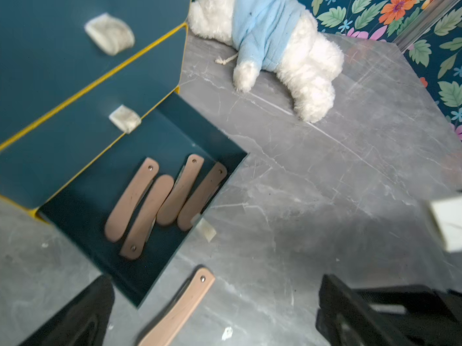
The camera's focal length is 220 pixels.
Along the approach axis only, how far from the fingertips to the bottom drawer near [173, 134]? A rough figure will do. 0.24 m
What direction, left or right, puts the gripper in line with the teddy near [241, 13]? right
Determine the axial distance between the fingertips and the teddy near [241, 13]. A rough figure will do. 0.36 m
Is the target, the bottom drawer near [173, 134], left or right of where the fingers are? left
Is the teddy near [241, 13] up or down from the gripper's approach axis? up
